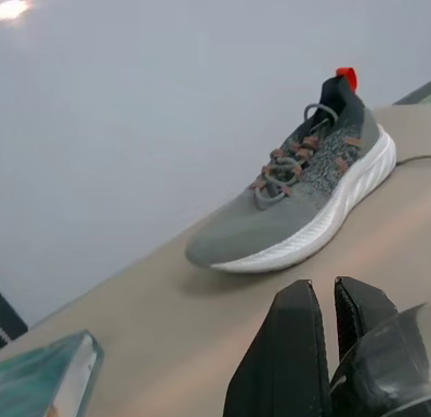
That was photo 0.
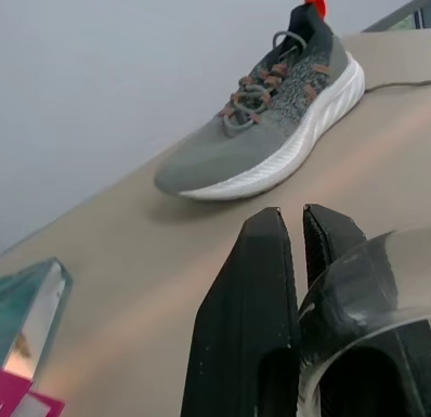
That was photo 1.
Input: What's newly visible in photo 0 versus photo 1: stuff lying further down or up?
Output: up
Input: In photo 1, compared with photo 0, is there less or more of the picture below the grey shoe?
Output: more
